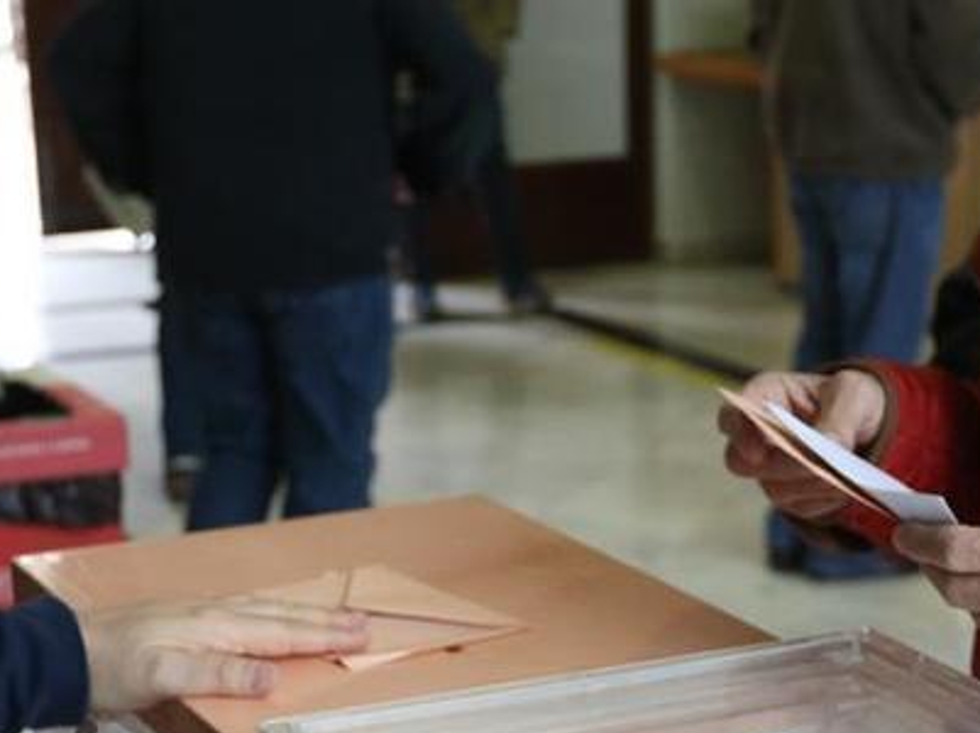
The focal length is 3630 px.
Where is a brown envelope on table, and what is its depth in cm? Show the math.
Position in the image: (399, 614)
Edge pixels: (270, 590), (524, 629)
Span in pixels = √((524 − 270)² + (629 − 590)²) = 257 px
True span ≈ 17.8 cm
Distance = focal length × true span / span in pixels = 3630 × 17.8 / 257 = 251.4 cm
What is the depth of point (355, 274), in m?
5.273
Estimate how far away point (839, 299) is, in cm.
623.0
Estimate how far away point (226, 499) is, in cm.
542.5
